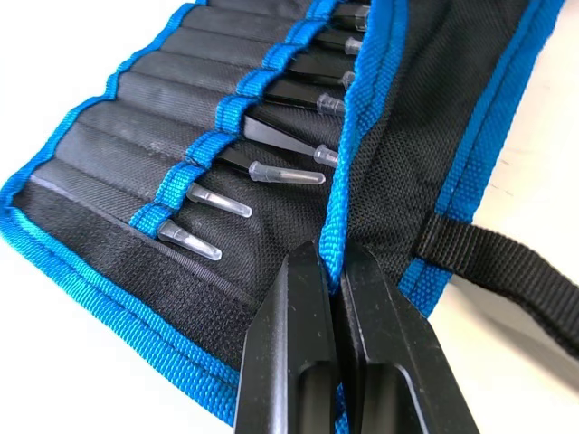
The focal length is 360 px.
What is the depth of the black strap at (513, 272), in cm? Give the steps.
True size ≈ 1.4 cm
Opposite edges: (500, 294), (529, 249)
Size in pixels = √((529 - 500)² + (294 - 249)²) = 54 px
Distance = focal length · true size / size in pixels = 360 · 1.4 / 54 = 9.3 cm
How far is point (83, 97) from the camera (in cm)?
16.8
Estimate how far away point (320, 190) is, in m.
0.11
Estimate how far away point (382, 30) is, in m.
0.12
